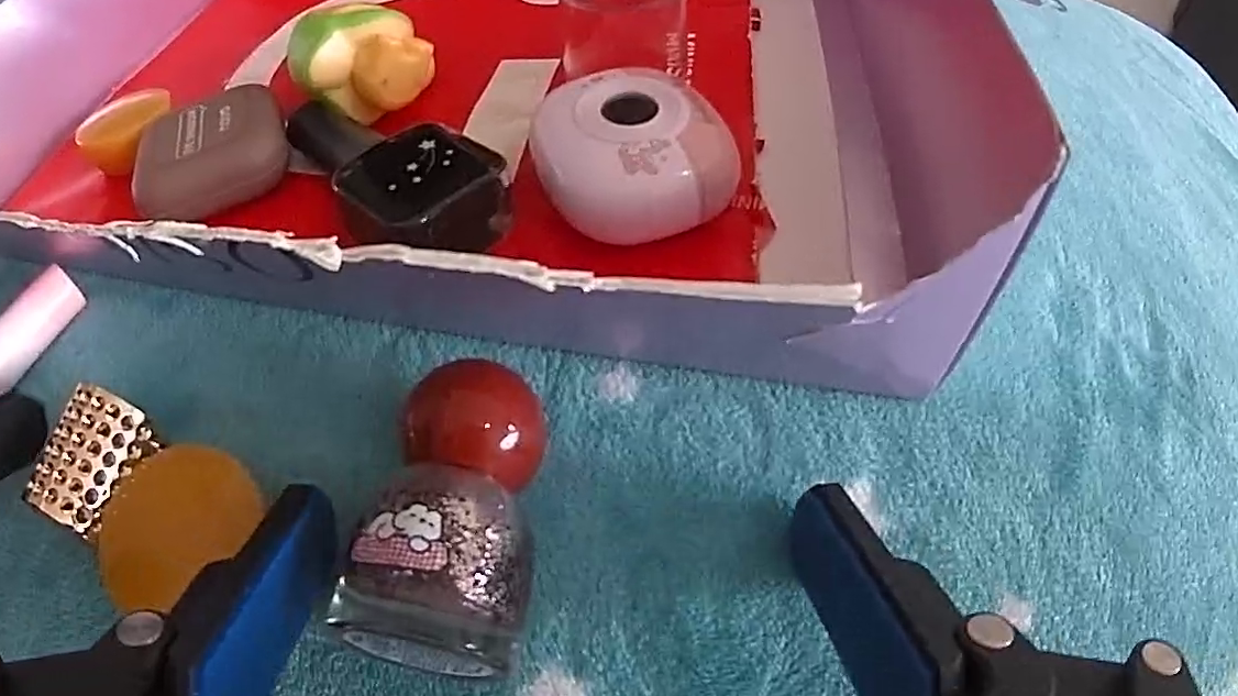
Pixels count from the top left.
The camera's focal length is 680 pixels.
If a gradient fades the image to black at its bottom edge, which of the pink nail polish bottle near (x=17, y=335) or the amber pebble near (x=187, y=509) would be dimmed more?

The amber pebble

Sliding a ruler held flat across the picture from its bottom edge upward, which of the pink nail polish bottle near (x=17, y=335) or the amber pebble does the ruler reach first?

The amber pebble

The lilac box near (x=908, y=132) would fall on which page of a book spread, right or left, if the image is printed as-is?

Right

